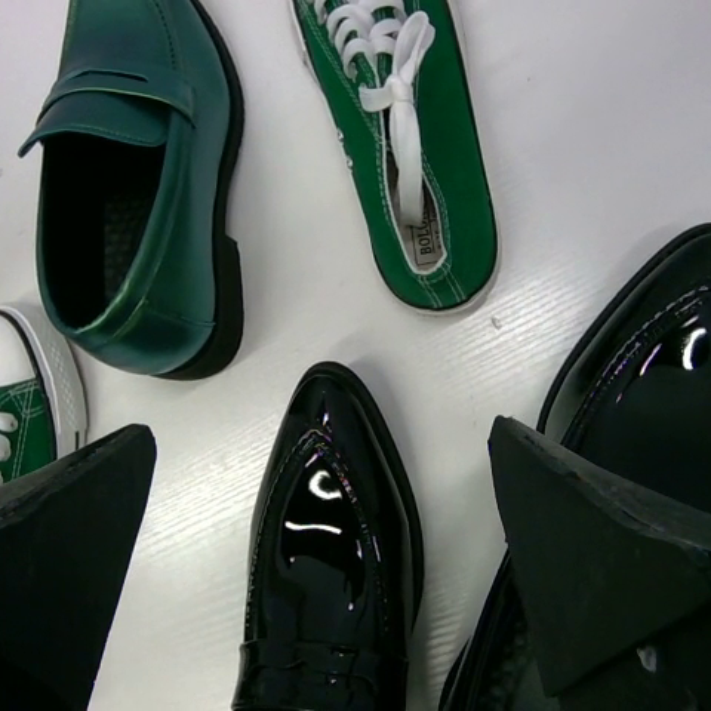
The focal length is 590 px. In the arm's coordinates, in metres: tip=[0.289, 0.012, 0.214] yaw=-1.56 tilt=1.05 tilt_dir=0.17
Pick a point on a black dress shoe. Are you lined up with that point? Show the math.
Black dress shoe: pixel (335, 576)
Going straight down, the gripper lands at: (424, 443)
Gap right in the image: about -0.037 m
Gap up in the image: about -0.064 m
Image right, in the arm's axes = (cos(yaw), sin(yaw)) = (cos(-1.56), sin(-1.56)) = (0.011, -1.000)
Image up, in the arm's axes = (-sin(yaw), cos(yaw)) = (1.000, 0.011)
Move = gap right * image right + gap up * image up = -0.037 * (0.011, -1.000) + (-0.064) * (1.000, 0.011) = (-0.064, 0.036) m
Goal = tip + move = (0.289, 0.012) + (-0.064, 0.036) = (0.225, 0.048) m
Distance to move = sqrt((-0.064)^2 + 0.036^2) = 0.073 m
Lined up (within 0.02 m)? 0.073 >= 0.02, so no
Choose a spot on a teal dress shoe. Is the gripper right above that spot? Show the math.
Teal dress shoe: pixel (138, 132)
Going straight down, the gripper lands at: (424, 443)
Gap right in the image: about -0.132 m
Gap up in the image: about 0.162 m
Image right, in the arm's axes = (cos(yaw), sin(yaw)) = (cos(-1.56), sin(-1.56)) = (0.011, -1.000)
Image up, in the arm's axes = (-sin(yaw), cos(yaw)) = (1.000, 0.011)
Move = gap right * image right + gap up * image up = -0.132 * (0.011, -1.000) + 0.162 * (1.000, 0.011) = (0.161, 0.134) m
Goal = tip + move = (0.289, 0.012) + (0.161, 0.134) = (0.450, 0.146) m
Distance to move = sqrt(0.161^2 + 0.134^2) = 0.209 m
Lined up (within 0.02 m)? 0.209 >= 0.02, so no
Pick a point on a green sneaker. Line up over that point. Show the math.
Green sneaker: pixel (385, 59)
Going straight down, the gripper lands at: (424, 443)
Gap right in the image: about 0.000 m
Gap up in the image: about 0.181 m
Image right, in the arm's axes = (cos(yaw), sin(yaw)) = (cos(-1.56), sin(-1.56)) = (0.011, -1.000)
Image up, in the arm's axes = (-sin(yaw), cos(yaw)) = (1.000, 0.011)
Move = gap right * image right + gap up * image up = 0.000 * (0.011, -1.000) + 0.181 * (1.000, 0.011) = (0.181, 0.002) m
Goal = tip + move = (0.289, 0.012) + (0.181, 0.002) = (0.470, 0.014) m
Distance to move = sqrt(0.181^2 + 0.002^2) = 0.181 m
Lined up already (within 0.02 m)? 0.181 >= 0.02, so no
